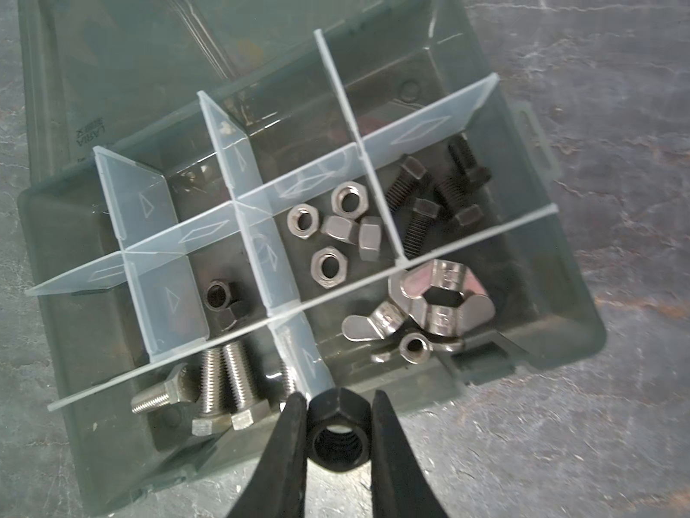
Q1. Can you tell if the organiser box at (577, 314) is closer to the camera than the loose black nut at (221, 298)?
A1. Yes

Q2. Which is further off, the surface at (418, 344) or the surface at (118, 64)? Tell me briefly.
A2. The more distant is the surface at (118, 64).

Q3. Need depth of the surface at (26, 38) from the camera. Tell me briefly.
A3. I'd estimate 25.1 cm.

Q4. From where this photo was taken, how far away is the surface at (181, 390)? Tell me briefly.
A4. It's about 19.2 cm away.

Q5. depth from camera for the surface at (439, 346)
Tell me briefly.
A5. Around 17.2 cm.

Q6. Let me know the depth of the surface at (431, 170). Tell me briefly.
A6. 19.3 cm.

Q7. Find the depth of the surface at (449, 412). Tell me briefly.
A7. The depth is 19.2 cm.

